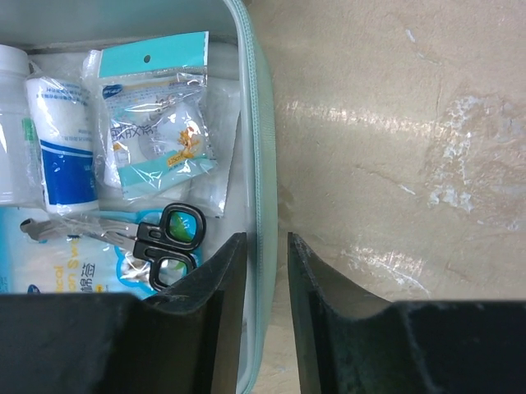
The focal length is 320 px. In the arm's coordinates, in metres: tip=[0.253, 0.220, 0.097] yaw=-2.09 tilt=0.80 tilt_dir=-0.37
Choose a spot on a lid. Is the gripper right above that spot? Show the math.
Lid: pixel (13, 57)
Spot straight below the gripper: (269, 237)
Gap right in the picture ≈ -0.164 m
Gap up in the picture ≈ 0.102 m
Picture right, in the arm's axes = (cos(yaw), sin(yaw)) = (cos(-2.09), sin(-2.09)) = (-0.496, -0.868)
Picture up, in the arm's axes = (-sin(yaw), cos(yaw)) = (0.868, -0.496)
Move = gap right × picture right + gap up × picture up = -0.164 × (-0.496, -0.868) + 0.102 × (0.868, -0.496) = (0.170, 0.092) m
New position = tip + move = (0.253, 0.220) + (0.170, 0.092) = (0.423, 0.312) m
Length of the move = √(0.170² + 0.092²) = 0.193 m
Lined up (within 0.02 m)? 0.193 ≥ 0.02, so no
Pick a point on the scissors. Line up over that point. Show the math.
Scissors: pixel (152, 242)
Spot straight below the gripper: (269, 237)
Gap right in the picture ≈ -0.084 m
Gap up in the picture ≈ -0.015 m
Picture right, in the arm's axes = (cos(yaw), sin(yaw)) = (cos(-2.09), sin(-2.09)) = (-0.496, -0.868)
Picture up, in the arm's axes = (-sin(yaw), cos(yaw)) = (0.868, -0.496)
Move = gap right × picture right + gap up × picture up = -0.084 × (-0.496, -0.868) + (-0.015) × (0.868, -0.496) = (0.029, 0.080) m
New position = tip + move = (0.253, 0.220) + (0.029, 0.080) = (0.282, 0.300) m
Length of the move = √(0.029² + 0.080²) = 0.085 m
Lined up already (within 0.02 m)? 0.085 ≥ 0.02, so no
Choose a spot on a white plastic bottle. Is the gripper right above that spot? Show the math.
White plastic bottle: pixel (19, 162)
Spot straight below the gripper: (269, 237)
Gap right in the picture ≈ -0.158 m
Gap up in the picture ≈ 0.037 m
Picture right, in the arm's axes = (cos(yaw), sin(yaw)) = (cos(-2.09), sin(-2.09)) = (-0.496, -0.868)
Picture up, in the arm's axes = (-sin(yaw), cos(yaw)) = (0.868, -0.496)
Move = gap right × picture right + gap up × picture up = -0.158 × (-0.496, -0.868) + 0.037 × (0.868, -0.496) = (0.110, 0.119) m
New position = tip + move = (0.253, 0.220) + (0.110, 0.119) = (0.363, 0.339) m
Length of the move = √(0.110² + 0.119²) = 0.162 m
Lined up (within 0.02 m)? 0.162 ≥ 0.02, so no
